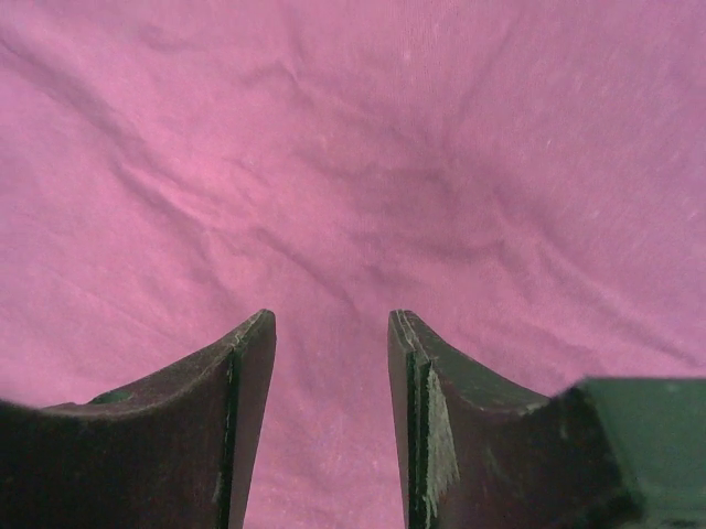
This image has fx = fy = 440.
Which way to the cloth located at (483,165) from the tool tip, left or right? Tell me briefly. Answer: Relative to my fingers, the cloth located at (483,165) is on my right.
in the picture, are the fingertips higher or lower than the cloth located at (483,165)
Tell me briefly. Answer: In the picture, the fingertips appear lower than the cloth located at (483,165).
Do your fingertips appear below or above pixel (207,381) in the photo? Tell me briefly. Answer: In the photo, the fingertips are above pixel (207,381).
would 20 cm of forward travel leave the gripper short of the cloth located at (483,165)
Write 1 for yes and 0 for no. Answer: 0
